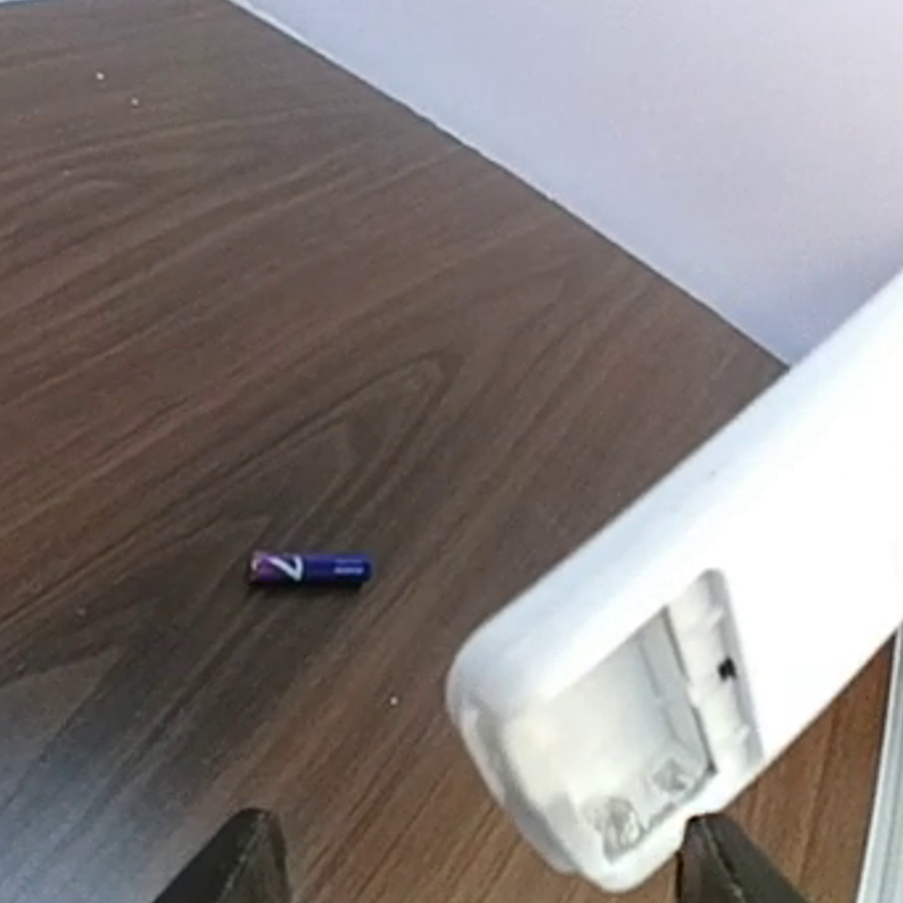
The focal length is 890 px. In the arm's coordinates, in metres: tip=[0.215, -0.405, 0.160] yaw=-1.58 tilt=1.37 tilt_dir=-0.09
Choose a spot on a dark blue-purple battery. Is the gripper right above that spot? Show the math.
Dark blue-purple battery: at (273, 568)
Spot straight below the gripper: below the image
Offset right in the image ≈ -0.016 m
Offset up in the image ≈ 0.154 m
Image right, in the arm's axes = (cos(yaw), sin(yaw)) = (cos(-1.58), sin(-1.58)) = (-0.009, -1.000)
Image up, in the arm's axes = (-sin(yaw), cos(yaw)) = (1.000, -0.009)
Move = offset right · image right + offset up · image up = -0.016 · (-0.009, -1.000) + 0.154 · (1.000, -0.009) = (0.154, 0.015) m
New position = tip + move = (0.215, -0.405) + (0.154, 0.015) = (0.369, -0.390) m
Distance to move = √(0.154² + 0.015²) = 0.155 m
Lined up (within 0.02 m)? 0.155 ≥ 0.02, so no
